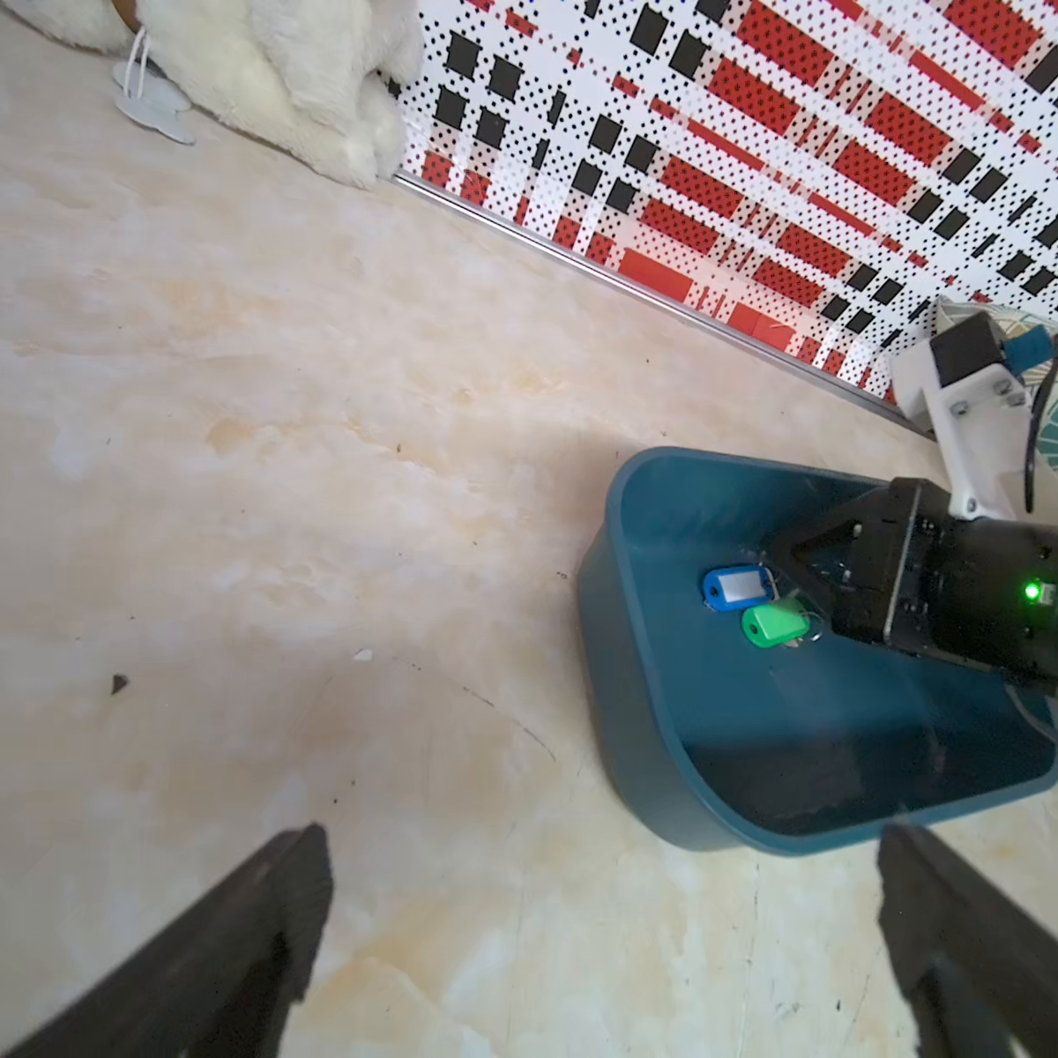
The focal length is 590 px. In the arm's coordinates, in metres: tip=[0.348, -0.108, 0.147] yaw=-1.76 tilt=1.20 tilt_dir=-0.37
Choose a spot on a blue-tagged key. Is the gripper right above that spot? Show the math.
Blue-tagged key: pixel (730, 586)
Where the gripper would land: (413, 953)
Offset right in the picture: about 0.137 m
Offset up in the picture: about 0.161 m
Picture right, in the arm's axes = (cos(yaw), sin(yaw)) = (cos(-1.76), sin(-1.76)) = (-0.188, -0.982)
Picture up, in the arm's axes = (-sin(yaw), cos(yaw)) = (0.982, -0.188)
Move = offset right * picture right + offset up * picture up = 0.137 * (-0.188, -0.982) + 0.161 * (0.982, -0.188) = (0.132, -0.165) m
Goal = tip + move = (0.348, -0.108) + (0.132, -0.165) = (0.480, -0.273) m
Distance to move = sqrt(0.132^2 + (-0.165)^2) = 0.211 m
Lined up (within 0.02 m)? 0.211 >= 0.02, so no
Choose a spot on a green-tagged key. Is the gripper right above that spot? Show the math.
Green-tagged key: pixel (773, 624)
Where the gripper would land: (413, 953)
Offset right in the picture: about 0.166 m
Offset up in the picture: about 0.148 m
Picture right, in the arm's axes = (cos(yaw), sin(yaw)) = (cos(-1.76), sin(-1.76)) = (-0.188, -0.982)
Picture up, in the arm's axes = (-sin(yaw), cos(yaw)) = (0.982, -0.188)
Move = offset right * picture right + offset up * picture up = 0.166 * (-0.188, -0.982) + 0.148 * (0.982, -0.188) = (0.114, -0.191) m
Goal = tip + move = (0.348, -0.108) + (0.114, -0.191) = (0.462, -0.299) m
Distance to move = sqrt(0.114^2 + (-0.191)^2) = 0.222 m
Lined up (within 0.02 m)? 0.222 >= 0.02, so no
